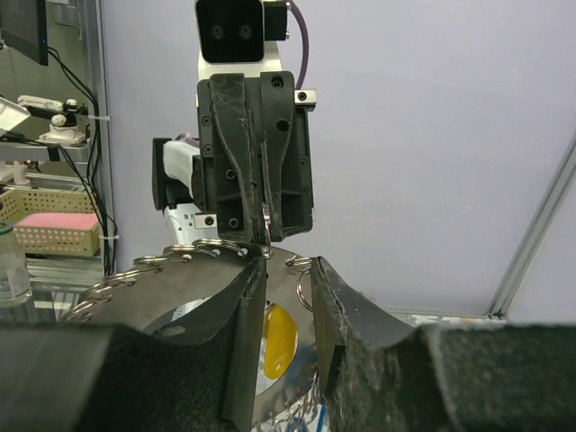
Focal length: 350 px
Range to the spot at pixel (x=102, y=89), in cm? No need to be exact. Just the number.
64

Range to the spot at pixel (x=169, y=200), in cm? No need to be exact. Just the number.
57

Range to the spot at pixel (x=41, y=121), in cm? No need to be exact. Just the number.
156

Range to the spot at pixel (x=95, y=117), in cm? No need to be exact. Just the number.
66

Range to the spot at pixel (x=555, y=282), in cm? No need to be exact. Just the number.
82

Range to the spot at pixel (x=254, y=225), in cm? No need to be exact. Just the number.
15

